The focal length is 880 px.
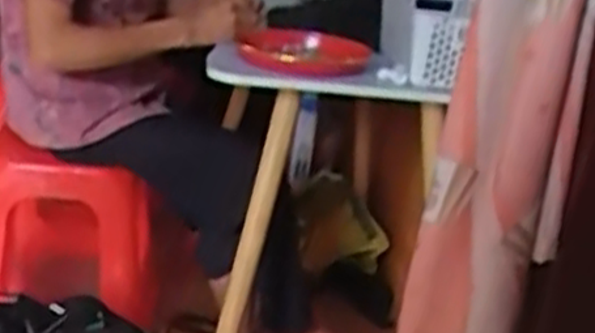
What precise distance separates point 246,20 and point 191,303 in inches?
28.11

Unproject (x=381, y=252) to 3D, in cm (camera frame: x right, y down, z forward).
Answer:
(20.2, 20.8, 214.0)

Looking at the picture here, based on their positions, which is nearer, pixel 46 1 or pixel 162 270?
pixel 46 1

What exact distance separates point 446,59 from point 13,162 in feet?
2.438

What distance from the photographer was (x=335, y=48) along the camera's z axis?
4.623 ft

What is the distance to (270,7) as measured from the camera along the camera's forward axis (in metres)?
1.607

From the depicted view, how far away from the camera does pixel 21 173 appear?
149.6 centimetres

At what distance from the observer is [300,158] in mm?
2367

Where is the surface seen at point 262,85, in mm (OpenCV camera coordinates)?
(-50, -115, 1262)

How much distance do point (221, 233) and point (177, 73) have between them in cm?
28.4

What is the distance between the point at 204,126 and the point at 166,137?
8.6 centimetres

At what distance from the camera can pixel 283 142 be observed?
1363 mm

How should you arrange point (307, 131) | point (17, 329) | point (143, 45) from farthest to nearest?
point (307, 131) > point (143, 45) > point (17, 329)

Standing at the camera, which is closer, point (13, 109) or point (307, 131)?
point (13, 109)

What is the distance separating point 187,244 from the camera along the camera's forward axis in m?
1.668

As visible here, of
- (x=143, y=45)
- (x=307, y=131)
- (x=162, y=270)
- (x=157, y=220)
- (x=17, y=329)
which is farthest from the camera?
(x=307, y=131)

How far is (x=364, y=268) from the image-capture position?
221.0cm

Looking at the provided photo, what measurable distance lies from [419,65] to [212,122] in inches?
15.04

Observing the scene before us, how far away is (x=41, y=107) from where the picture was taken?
1460 millimetres

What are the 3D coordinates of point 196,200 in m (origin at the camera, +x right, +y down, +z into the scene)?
(-0.180, 0.061, 1.574)

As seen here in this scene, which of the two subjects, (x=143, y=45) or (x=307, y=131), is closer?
(x=143, y=45)

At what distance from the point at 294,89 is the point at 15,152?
0.527 meters

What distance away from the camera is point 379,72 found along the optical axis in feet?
4.218
